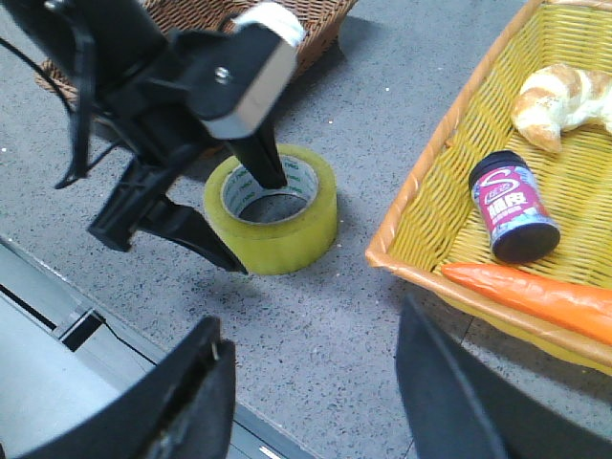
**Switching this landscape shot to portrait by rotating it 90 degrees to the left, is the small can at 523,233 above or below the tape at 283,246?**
above

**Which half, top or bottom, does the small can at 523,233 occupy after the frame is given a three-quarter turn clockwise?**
top

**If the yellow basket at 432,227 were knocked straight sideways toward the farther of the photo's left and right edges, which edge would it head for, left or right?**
left

